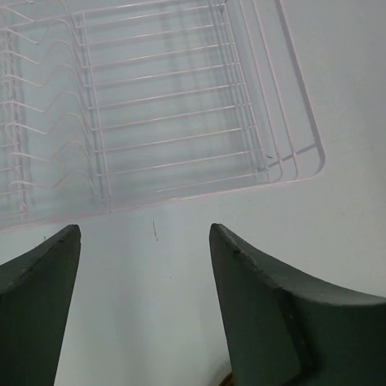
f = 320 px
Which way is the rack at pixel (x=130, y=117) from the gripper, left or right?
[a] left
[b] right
a
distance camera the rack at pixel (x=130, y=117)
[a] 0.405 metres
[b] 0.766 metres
a
